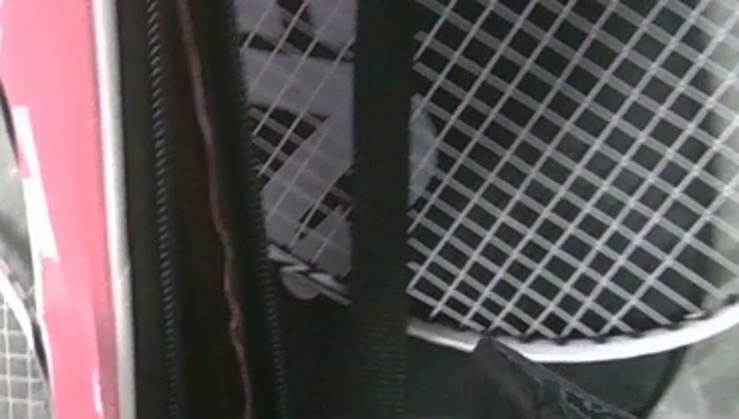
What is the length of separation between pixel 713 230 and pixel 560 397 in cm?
18.2

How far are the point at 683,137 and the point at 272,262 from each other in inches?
5.20

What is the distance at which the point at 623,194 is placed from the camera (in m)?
0.276

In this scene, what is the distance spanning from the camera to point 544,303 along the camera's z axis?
0.281 m

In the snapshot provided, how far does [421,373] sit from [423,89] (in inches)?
3.59

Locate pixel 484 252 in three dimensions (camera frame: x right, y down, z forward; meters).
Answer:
(0.035, 0.014, 0.282)

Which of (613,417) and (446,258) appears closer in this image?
(613,417)

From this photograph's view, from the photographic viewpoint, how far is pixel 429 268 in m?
0.285

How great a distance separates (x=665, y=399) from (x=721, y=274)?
1.82 inches

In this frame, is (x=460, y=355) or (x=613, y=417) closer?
(x=613, y=417)

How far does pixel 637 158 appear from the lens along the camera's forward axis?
276 mm

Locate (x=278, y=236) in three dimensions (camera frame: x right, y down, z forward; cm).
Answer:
(-3.2, 0.9, 29.6)

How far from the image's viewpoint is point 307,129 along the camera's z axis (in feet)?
0.972

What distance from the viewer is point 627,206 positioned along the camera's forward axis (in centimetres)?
27.6

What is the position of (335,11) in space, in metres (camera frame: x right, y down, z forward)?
(-0.012, -0.065, 0.292)

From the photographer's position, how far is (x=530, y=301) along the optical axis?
28.2cm

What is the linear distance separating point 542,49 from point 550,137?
2.7 centimetres

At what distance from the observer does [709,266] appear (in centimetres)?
27.8

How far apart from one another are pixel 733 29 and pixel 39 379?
0.884 ft

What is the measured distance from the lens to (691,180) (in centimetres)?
27.6
